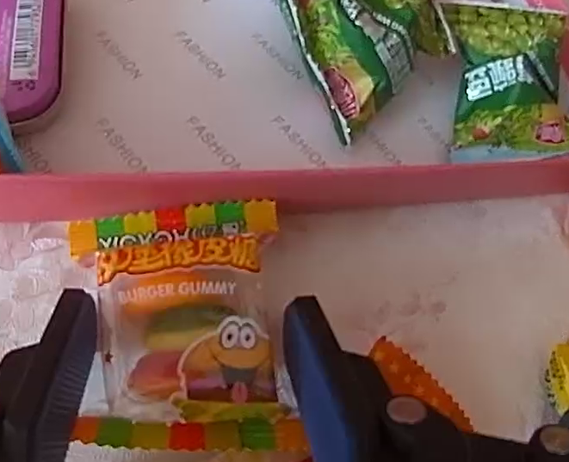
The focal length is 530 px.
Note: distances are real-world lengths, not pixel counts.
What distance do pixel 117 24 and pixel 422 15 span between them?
4.01 inches

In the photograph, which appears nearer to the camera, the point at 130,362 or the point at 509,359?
the point at 130,362

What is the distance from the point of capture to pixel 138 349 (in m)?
0.103

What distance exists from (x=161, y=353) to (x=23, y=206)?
0.156 feet

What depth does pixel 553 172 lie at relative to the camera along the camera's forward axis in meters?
0.156

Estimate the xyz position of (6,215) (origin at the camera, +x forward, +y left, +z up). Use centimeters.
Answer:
(11.5, 6.7, 0.3)

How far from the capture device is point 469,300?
155mm

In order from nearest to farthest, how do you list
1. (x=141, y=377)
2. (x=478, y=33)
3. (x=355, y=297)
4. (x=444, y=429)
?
(x=444, y=429) → (x=141, y=377) → (x=355, y=297) → (x=478, y=33)

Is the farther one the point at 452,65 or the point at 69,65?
the point at 452,65

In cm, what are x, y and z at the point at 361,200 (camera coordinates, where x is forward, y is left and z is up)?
(14.4, -2.1, 0.8)

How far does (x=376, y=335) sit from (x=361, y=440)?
65 mm

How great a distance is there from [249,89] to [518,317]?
11.4 centimetres

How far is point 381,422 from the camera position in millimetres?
81

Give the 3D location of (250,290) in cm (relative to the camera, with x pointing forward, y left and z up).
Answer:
(11.3, 0.7, -1.3)

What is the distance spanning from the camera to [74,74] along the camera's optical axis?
5.76 inches

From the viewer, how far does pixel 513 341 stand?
154 millimetres

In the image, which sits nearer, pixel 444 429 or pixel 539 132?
pixel 444 429

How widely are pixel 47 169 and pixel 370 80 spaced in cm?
9.7

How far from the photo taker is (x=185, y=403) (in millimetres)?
101

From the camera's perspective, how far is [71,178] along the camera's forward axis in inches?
4.07

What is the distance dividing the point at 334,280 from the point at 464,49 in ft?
0.315

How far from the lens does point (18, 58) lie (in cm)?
12.3

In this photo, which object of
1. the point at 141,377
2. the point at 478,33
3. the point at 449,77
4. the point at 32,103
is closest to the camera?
the point at 141,377
